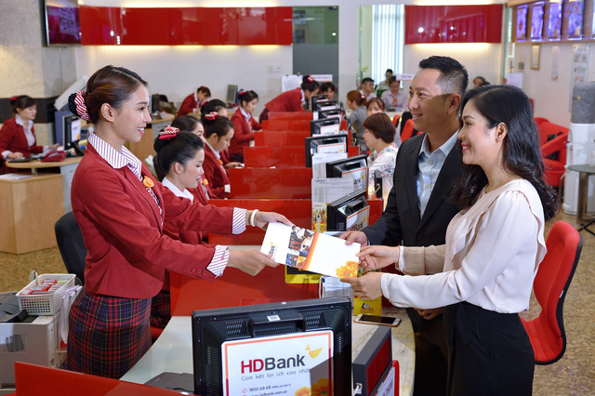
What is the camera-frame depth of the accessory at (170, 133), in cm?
320.0
